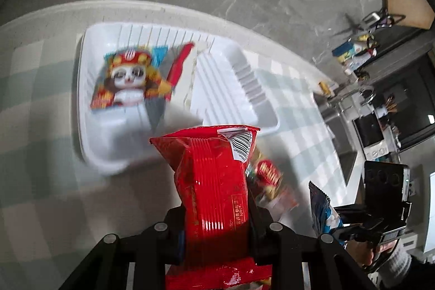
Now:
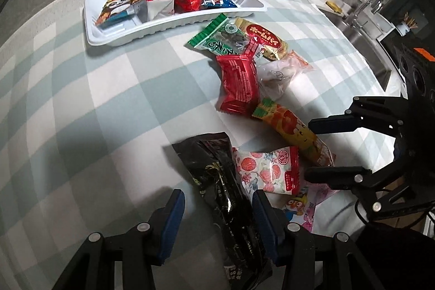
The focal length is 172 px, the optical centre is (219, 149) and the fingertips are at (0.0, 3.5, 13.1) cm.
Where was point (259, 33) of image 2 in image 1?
[267, 171]
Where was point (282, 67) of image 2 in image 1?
[274, 205]
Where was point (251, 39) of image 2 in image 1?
[259, 180]
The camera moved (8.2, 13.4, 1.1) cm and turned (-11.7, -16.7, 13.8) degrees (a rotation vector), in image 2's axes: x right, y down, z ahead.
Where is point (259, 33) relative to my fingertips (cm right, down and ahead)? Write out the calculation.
Match in image 1: (267, 171)
Lens distortion: too large to triangulate
Estimated depth ≈ 21.2 cm
Right of the camera ≈ 6.1 cm
Down from the camera ≈ -17.6 cm
From the fingertips = (right, down, depth) - fingertips = (6.1, -17.6, 21.2) - (0.0, 3.5, 13.1) = (6.1, -21.1, 8.1) cm
Between the fingers? no
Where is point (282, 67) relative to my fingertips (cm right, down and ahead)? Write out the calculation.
Match in image 1: (274, 205)
Lens distortion: too large to triangulate
Estimated depth ≈ 21.4 cm
Right of the camera ≈ 9.0 cm
Down from the camera ≈ -11.8 cm
From the fingertips = (right, down, depth) - fingertips = (9.0, -11.8, 21.4) - (0.0, 3.5, 13.1) = (9.0, -15.3, 8.3) cm
Between the fingers? no
